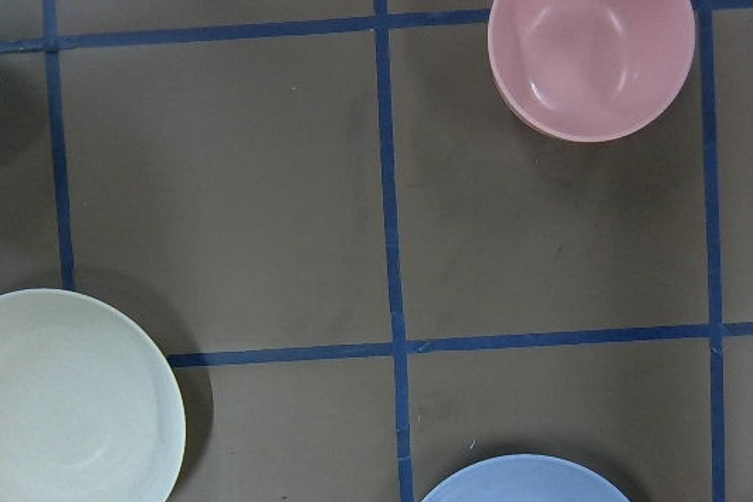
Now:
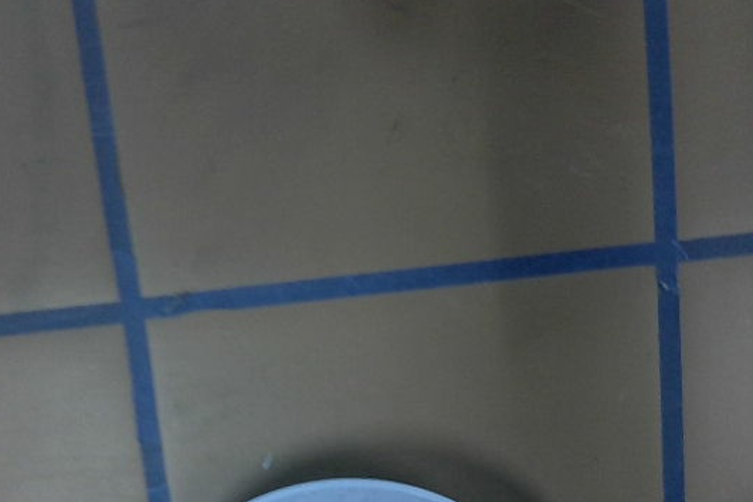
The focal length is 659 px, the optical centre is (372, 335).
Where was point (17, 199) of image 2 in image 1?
[339, 280]
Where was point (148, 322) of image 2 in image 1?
[408, 356]
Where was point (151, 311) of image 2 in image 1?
[410, 349]
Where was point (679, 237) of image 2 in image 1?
[723, 321]
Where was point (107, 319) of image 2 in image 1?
[384, 353]
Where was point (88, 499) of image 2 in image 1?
[360, 463]
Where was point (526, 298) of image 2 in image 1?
[632, 353]
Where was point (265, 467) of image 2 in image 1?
[471, 448]
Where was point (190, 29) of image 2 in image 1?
[449, 191]
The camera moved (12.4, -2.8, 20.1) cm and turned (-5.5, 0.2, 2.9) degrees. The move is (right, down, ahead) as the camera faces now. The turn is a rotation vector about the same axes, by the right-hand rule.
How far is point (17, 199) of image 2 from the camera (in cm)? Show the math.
Match in image 1: (339, 280)
Lens distortion: small
With the camera's turn undone = (339, 280) rotated by (5.5, -0.2, -2.9) degrees = (332, 217)
Disparity in x = 332 - 17 = 315 px
Pixels from centre = 332 - 372 = -40 px
Depth = (focal length * move right - pixels from centre * move ahead) / disparity = (659 * 12.4 - (-40) * 20.1) / 315 = (8171.6 - (-804)) / 315 = 8975.6 / 315 = 28.5 cm
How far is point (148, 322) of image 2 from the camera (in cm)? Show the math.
Match in image 1: (408, 356)
Lens distortion: small
With the camera's turn undone = (408, 356) rotated by (5.5, -0.2, -2.9) degrees = (405, 291)
Disparity in x = 405 - 148 = 257 px
Pixels from centre = 405 - 372 = 33 px
Depth = (focal length * move right - pixels from centre * move ahead) / disparity = (659 * 12.4 - 33 * 20.1) / 257 = (8171.6 - 663.3) / 257 = 7508.3 / 257 = 29.2 cm
